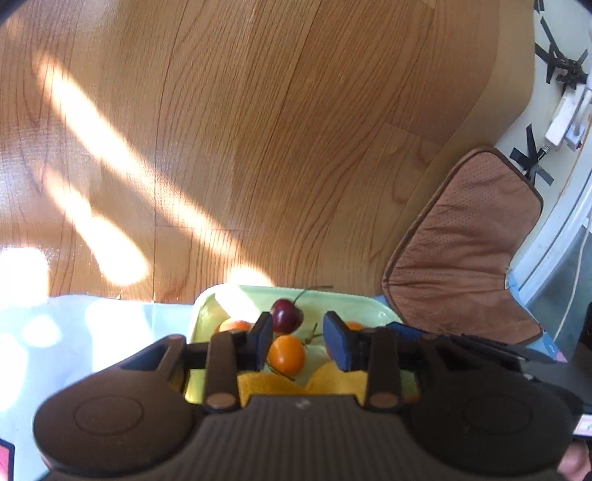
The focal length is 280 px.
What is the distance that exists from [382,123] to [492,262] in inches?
15.56

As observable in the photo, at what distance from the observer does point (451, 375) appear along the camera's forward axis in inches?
2.60

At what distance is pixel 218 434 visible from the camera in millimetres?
47

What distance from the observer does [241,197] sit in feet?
0.800

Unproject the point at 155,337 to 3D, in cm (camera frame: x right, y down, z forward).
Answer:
(-11.8, 6.7, 19.3)

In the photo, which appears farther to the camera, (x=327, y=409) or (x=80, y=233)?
(x=80, y=233)

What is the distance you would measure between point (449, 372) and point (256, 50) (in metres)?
0.209

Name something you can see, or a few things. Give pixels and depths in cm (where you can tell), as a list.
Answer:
- pale green bowl [370,307]: 23.8 cm
- dark red cherry [286,320]
- orange tomato [286,355]: 19.7 cm
- brown cushion [462,252]: 37.8 cm
- light blue cartoon tablecloth [92,333]: 17.0 cm

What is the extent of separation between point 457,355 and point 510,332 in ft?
1.289

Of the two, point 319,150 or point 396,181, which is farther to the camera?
point 396,181

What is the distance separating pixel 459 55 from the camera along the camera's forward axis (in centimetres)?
17.0

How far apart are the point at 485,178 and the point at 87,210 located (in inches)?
17.63

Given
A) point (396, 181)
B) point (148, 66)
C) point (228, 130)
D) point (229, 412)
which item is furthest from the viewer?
point (396, 181)

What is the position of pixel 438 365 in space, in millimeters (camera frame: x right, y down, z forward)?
(43, 35, 75)

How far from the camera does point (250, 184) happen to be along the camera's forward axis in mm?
238

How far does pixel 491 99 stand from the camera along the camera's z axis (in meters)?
0.206

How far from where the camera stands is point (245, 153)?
212 millimetres

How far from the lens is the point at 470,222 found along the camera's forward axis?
0.331 meters
